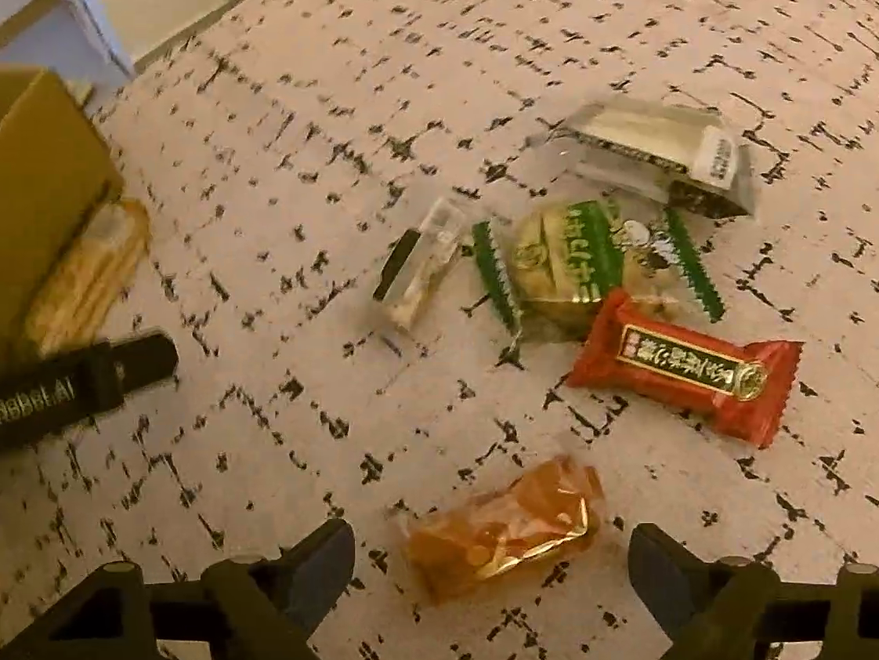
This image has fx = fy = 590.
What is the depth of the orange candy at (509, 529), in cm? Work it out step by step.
Actual span ≈ 2.2 cm
Edge pixels: (491, 491), (526, 564)
Span in the image = √((526 - 491)² + (564 - 491)²) = 81 px
Distance = focal length · actual span / span in the image = 590 · 2.2 / 81 = 16.0 cm
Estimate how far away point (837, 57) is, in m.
0.248
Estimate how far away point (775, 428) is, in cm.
15.9
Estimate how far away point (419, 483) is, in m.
0.180
